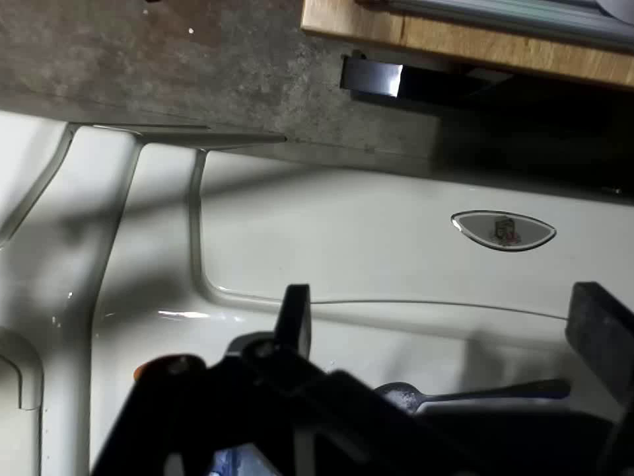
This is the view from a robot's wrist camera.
Measured from the camera, the metal spoon at x=480, y=395 is forty centimetres away.
In the real scene, point x=319, y=23 and the metal spoon at x=480, y=395 are separated by thirty-four centimetres, point to point.
Measured point to point, point x=246, y=177 and point x=138, y=252 are twelve centimetres apart.
Taking depth into account, point x=588, y=322 and point x=543, y=163 are one hundred twenty-one centimetres apart.
Point x=319, y=23 has a depth from the camera of forty centimetres.
The segment joining point x=131, y=45 and point x=350, y=133 has a length of fifty-nine centimetres.
Comparing how far point x=350, y=133 and point x=588, y=322 are from the camera, the nearer is point x=588, y=322.
Along the camera's viewing axis, point x=246, y=177 is forty-six centimetres out.
